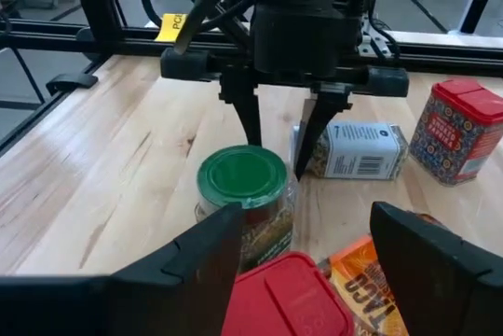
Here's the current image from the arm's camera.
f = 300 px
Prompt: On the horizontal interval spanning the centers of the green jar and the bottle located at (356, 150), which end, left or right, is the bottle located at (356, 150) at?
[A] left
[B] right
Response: [B] right

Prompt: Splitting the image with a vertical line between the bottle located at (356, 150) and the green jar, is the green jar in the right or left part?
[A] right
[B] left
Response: [B] left

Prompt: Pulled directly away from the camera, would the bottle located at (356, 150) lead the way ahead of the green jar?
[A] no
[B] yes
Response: [B] yes

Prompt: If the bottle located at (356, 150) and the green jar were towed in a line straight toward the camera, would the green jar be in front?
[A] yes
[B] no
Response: [A] yes

